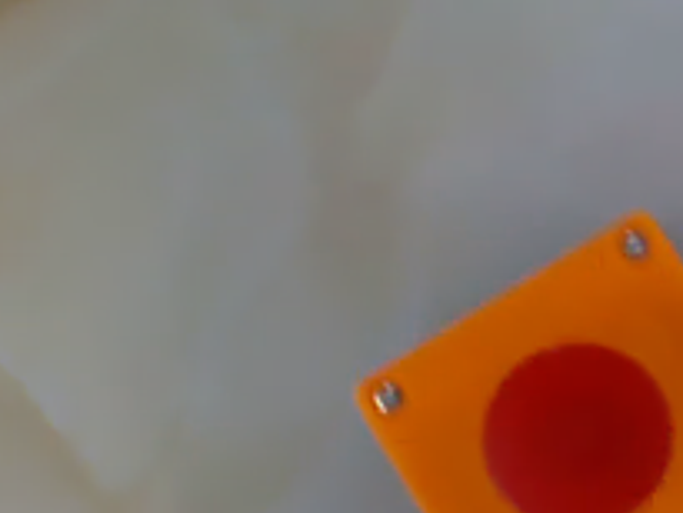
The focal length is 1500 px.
does the spot at (628, 478) sit further than 60cm away from the lens
True or false?
Answer: False.
does the spot at (388, 24) sit further than 20cm away from the lens
True or false?
Answer: True.
does the spot at (421, 374) sit further than 50cm away from the lens
True or false?
Answer: False.
does the spot at (314, 1) sit further than 70cm away from the lens
True or false?
Answer: False.
does the spot at (271, 444) sit further than 30cm away from the lens
True or false?
Answer: True.
does the spot at (208, 241) sit further than 80cm away from the lens
True or false?
Answer: False.
What's the camera depth reading for the spot at (611, 208), in centimeters? Leave out the unit.
Answer: 39.2
Estimate the real-world distance between the spot at (208, 241) and the spot at (611, 208). Use centimeters. Leave out the unit.
Answer: 10.9
